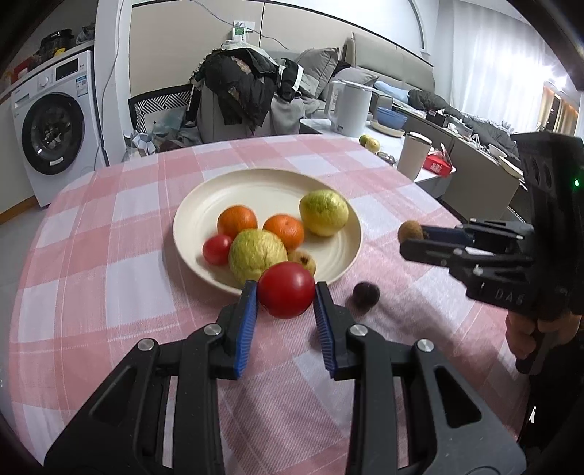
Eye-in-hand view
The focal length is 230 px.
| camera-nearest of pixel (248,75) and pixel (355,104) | Pixel (355,104). |
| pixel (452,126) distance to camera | 1141mm. |
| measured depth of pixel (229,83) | 977mm. |
